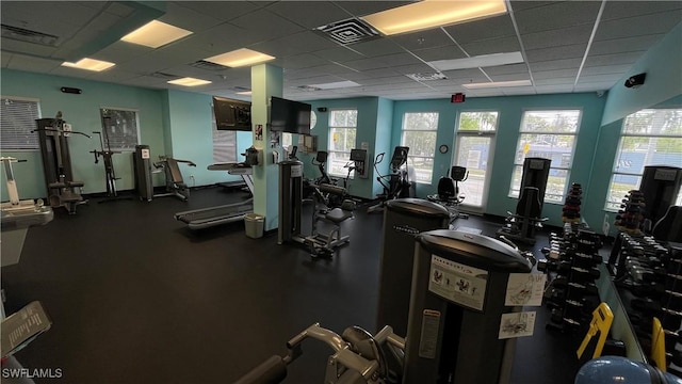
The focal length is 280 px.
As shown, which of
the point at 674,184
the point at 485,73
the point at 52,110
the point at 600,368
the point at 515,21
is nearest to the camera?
the point at 600,368

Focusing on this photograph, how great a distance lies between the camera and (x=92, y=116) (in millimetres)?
6676

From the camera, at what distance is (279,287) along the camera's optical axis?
10.3ft

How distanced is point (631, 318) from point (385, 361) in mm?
2317

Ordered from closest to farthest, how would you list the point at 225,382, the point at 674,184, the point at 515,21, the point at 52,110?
the point at 225,382, the point at 515,21, the point at 674,184, the point at 52,110

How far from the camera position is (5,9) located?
269cm

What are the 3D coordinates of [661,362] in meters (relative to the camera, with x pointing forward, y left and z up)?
(1.71, -1.98, -1.05)

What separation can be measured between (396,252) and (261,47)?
10.6 feet

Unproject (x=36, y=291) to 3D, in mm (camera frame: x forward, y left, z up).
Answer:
(2848, 3127, -1024)

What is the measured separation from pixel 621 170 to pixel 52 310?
289 inches

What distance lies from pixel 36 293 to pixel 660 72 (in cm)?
667

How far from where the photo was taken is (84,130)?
260 inches

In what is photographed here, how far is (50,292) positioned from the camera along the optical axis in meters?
2.84

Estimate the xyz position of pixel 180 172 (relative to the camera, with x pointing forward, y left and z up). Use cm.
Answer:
(758, 439, 54)

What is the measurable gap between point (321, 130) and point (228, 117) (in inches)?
186

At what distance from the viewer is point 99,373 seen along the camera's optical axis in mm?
1948

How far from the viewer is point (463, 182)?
23.4 ft

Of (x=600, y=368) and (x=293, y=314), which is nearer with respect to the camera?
(x=600, y=368)

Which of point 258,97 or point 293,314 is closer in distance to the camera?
point 293,314

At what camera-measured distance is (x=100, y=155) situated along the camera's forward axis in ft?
22.0

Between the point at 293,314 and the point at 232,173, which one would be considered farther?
the point at 232,173

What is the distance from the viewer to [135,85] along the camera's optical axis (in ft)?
23.6

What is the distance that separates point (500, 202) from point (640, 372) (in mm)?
6252
